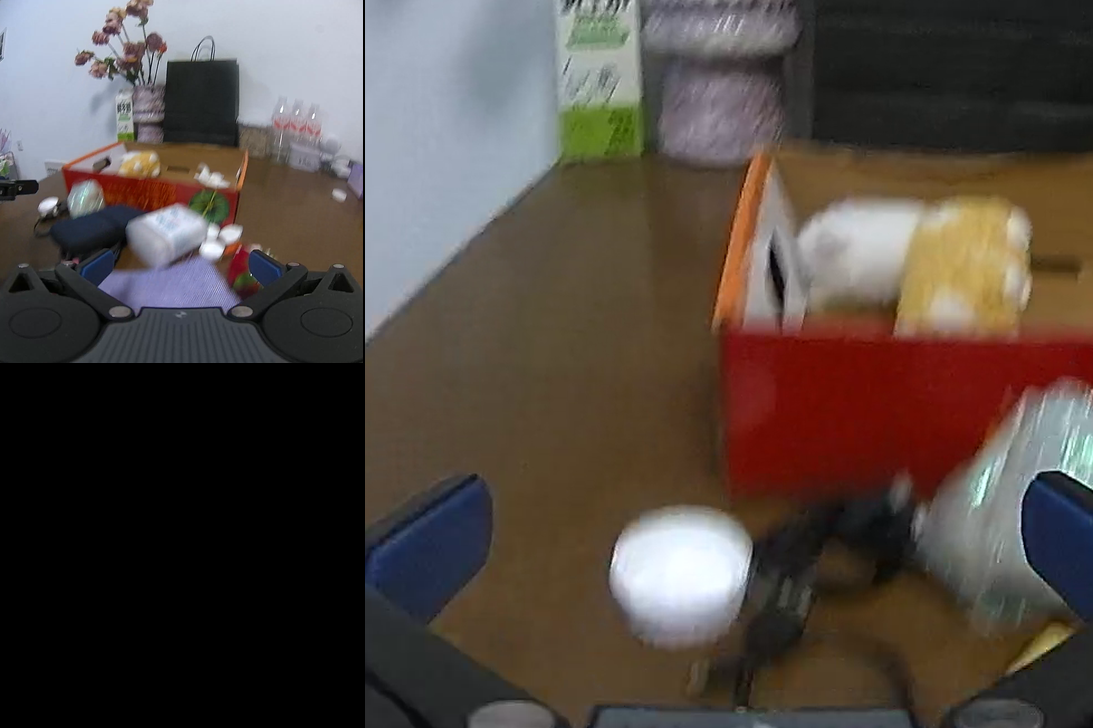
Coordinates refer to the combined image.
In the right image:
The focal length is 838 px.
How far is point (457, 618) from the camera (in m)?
0.234
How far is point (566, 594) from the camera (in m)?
0.248
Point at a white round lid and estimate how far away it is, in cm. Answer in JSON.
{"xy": [680, 572], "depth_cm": 23.5}
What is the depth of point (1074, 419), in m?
0.224
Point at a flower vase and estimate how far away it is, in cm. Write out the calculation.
Position in the image: (719, 19)
Opposite edges: (643, 23), (798, 23)
Apparent size = 798 - 643 = 155 px
Real size ≈ 13.0 cm
Depth = focal length × real size / apparent size = 838 × 13.0 / 155 = 70.3 cm
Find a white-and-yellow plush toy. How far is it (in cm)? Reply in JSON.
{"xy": [921, 254], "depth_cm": 38.0}
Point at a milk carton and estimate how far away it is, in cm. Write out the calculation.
Position in the image: (596, 30)
Opposite edges: (556, 29), (639, 27)
Apparent size = √((639 - 556)² + (29 - 27)²) = 83 px
Real size ≈ 7.2 cm
Depth = focal length × real size / apparent size = 838 × 7.2 / 83 = 72.7 cm
